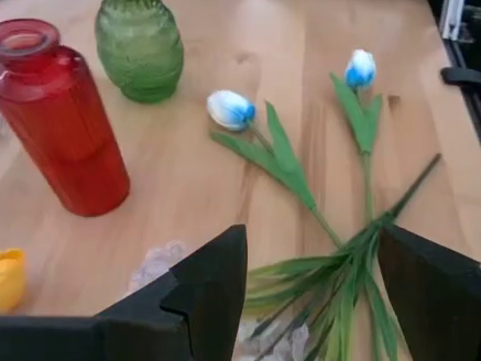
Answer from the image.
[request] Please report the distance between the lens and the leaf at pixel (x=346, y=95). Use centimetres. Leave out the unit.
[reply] 36.2
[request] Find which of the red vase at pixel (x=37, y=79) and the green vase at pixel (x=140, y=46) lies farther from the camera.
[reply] green vase
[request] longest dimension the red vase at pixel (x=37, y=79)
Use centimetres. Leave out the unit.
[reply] 13.4
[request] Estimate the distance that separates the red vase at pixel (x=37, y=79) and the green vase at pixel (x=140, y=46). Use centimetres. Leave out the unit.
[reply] 12.7
